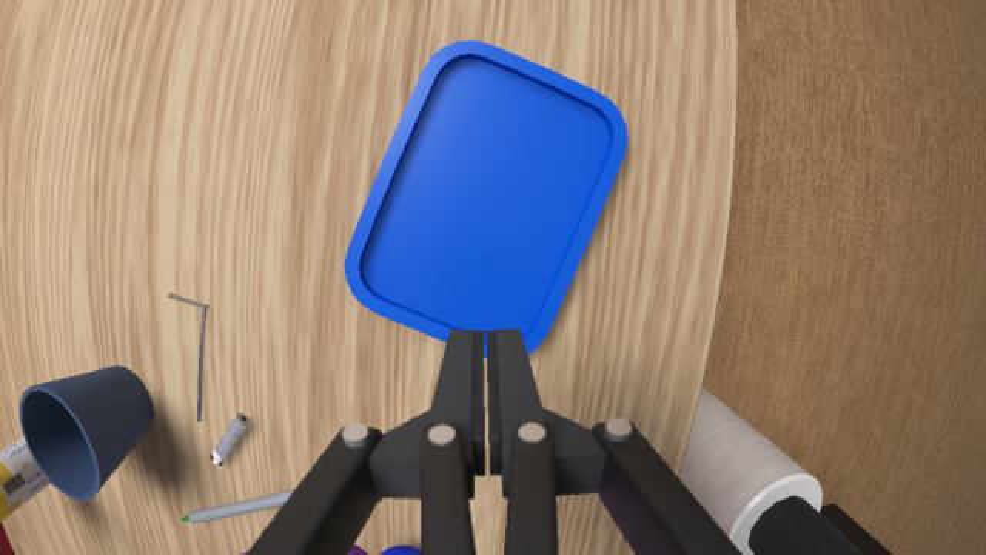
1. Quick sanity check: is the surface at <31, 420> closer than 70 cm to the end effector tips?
Yes
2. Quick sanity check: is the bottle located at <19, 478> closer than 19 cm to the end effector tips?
No
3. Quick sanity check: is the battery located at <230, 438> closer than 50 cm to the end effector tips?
Yes
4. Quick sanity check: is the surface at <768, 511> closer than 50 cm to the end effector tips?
Yes
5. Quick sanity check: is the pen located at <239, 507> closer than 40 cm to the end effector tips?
Yes
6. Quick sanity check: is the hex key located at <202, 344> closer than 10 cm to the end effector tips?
No
